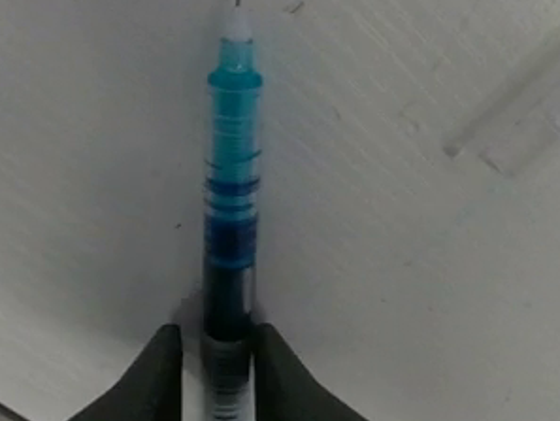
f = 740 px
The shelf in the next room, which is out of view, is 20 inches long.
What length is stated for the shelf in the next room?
20 inches
What's the camera depth reading for pixel column 336, row 408? Reply in plain English.
Around 10 centimeters.
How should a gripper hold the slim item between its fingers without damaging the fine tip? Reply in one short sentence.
Grip it gently around the barrel and keep the fine tip from pressing against anything.
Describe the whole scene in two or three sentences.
A pen with a translucent blue front section lies between two dark gripper fingers, its fine tip pointing to the top of the image. The background is a pale grey surface with small dark specks and faint diagonal streaks. A blurry, see-through object is partly visible at the right edge.
What's the distance from my viewpoint to the blue pen near column 232, row 167? Reply in plain English.
It's 12 centimeters away.
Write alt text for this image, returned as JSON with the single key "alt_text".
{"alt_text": "A blue pen with a fine tip between two dark gripper fingers above a pale surface"}
